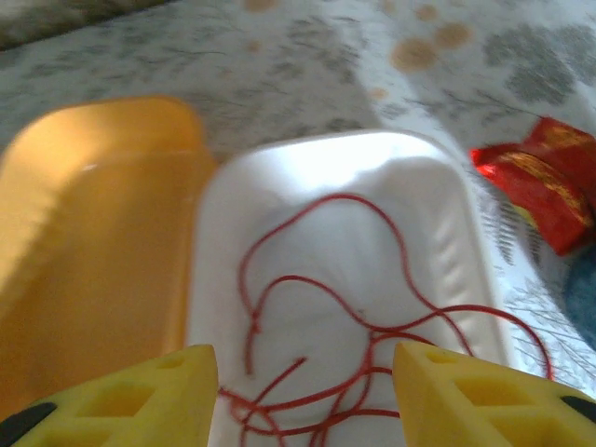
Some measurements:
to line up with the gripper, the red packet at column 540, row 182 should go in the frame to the left.
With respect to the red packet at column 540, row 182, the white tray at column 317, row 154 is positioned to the left in the frame.
